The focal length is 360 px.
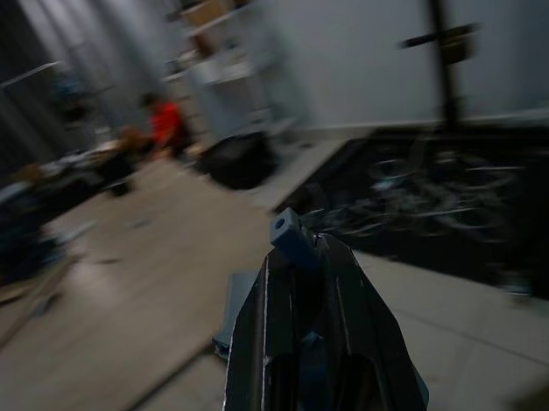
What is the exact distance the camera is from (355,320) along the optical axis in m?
0.070

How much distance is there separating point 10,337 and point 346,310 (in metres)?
0.518

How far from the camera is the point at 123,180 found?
2.606 feet

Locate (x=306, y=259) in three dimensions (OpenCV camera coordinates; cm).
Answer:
(0.8, 1.3, 8.6)

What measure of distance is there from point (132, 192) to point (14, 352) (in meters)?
0.406

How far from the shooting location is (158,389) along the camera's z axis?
26.6cm

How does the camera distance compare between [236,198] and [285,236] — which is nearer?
[285,236]

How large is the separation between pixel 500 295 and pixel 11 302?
103.9 centimetres

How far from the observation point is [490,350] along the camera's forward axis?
82.1cm

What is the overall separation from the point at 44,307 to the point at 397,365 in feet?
1.735

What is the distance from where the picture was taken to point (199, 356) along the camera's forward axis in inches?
10.85

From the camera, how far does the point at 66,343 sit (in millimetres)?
381

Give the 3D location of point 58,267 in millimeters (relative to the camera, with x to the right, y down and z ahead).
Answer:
(-338, 97, 559)

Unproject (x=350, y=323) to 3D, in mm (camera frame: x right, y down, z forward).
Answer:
(15, 23, 69)

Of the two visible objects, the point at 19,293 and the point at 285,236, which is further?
the point at 19,293

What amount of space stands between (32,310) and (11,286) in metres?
0.124

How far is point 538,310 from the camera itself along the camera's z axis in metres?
0.848

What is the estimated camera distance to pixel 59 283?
1.670 feet

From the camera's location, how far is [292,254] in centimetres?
8.4

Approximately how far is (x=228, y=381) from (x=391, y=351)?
3.0cm
